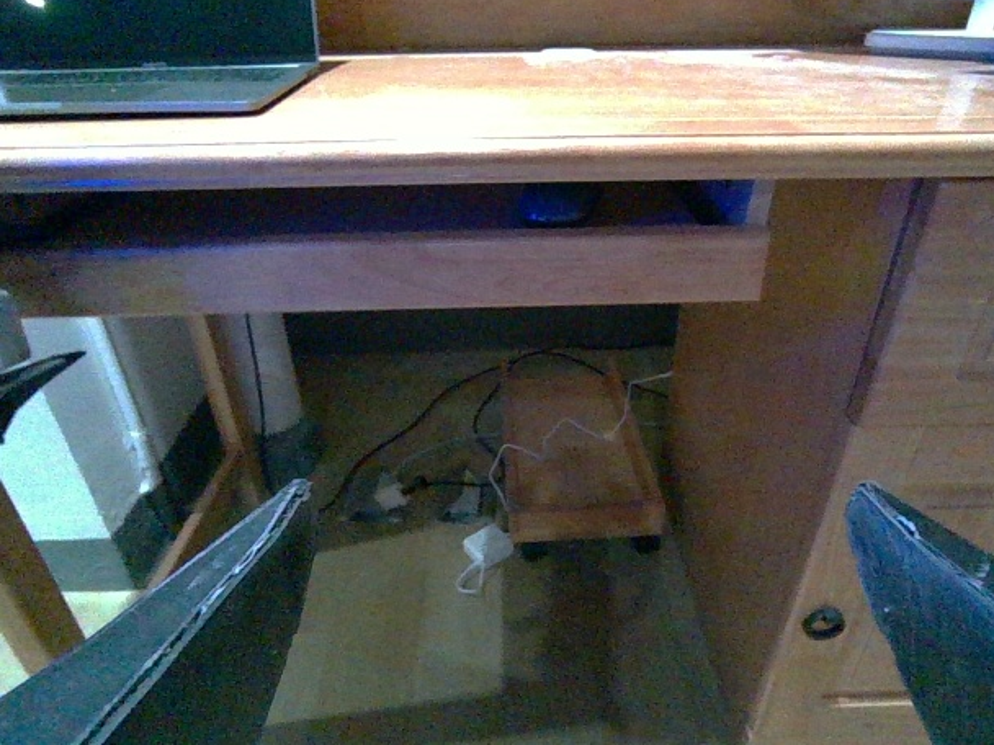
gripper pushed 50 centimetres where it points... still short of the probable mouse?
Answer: No
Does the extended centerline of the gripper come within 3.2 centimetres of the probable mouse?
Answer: No
